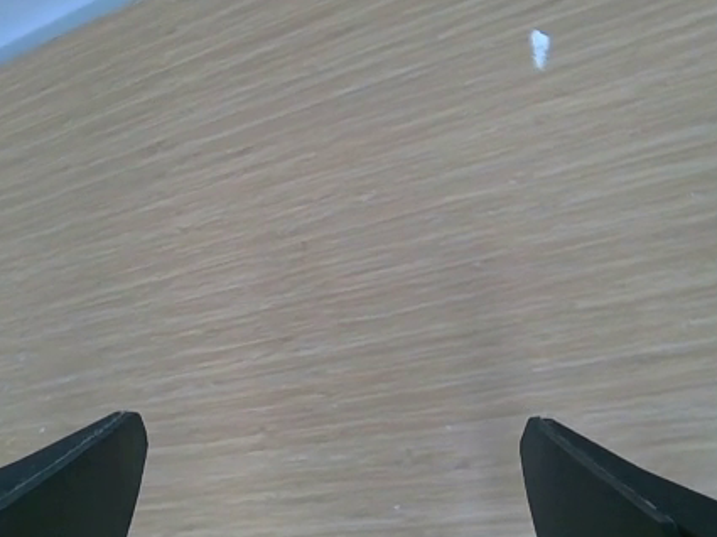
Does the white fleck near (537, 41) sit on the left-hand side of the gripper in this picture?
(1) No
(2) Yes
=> (1) No
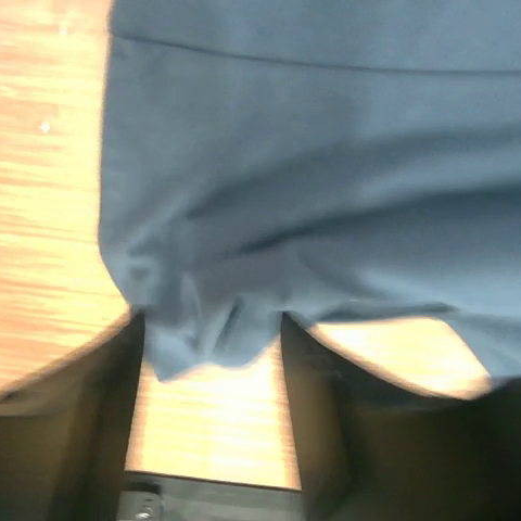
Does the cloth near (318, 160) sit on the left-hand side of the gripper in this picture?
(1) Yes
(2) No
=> (2) No
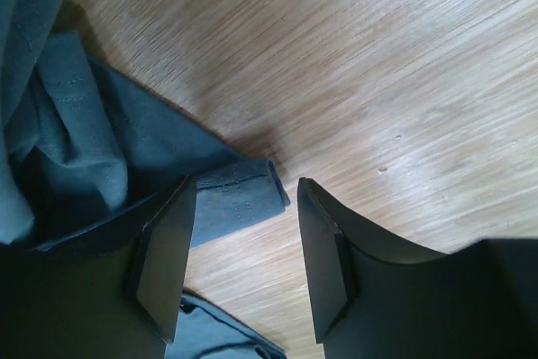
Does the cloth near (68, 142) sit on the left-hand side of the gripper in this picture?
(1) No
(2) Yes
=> (2) Yes
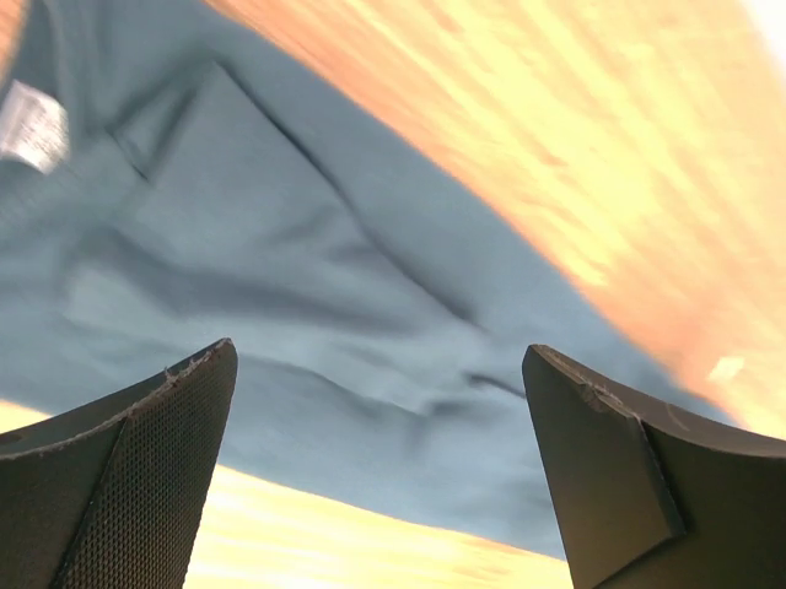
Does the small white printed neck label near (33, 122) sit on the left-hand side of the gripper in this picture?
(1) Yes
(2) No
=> (1) Yes
